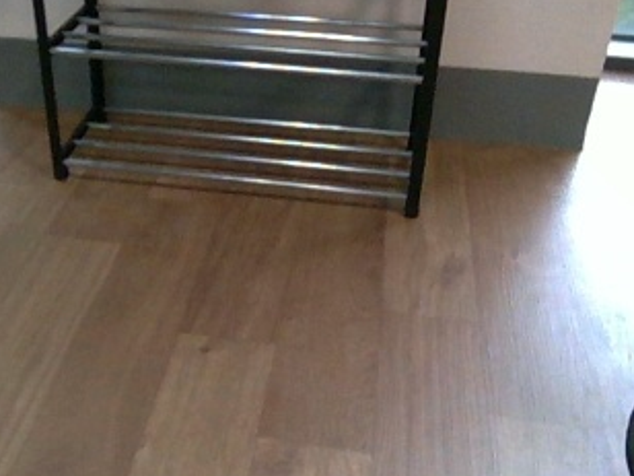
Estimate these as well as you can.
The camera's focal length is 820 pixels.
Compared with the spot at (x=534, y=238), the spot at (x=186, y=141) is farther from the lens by 189 millimeters.
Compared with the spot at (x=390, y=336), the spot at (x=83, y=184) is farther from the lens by 238 millimeters.
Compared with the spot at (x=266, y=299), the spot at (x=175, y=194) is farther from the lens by 188 millimeters.
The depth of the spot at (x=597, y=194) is 1184 millimeters.
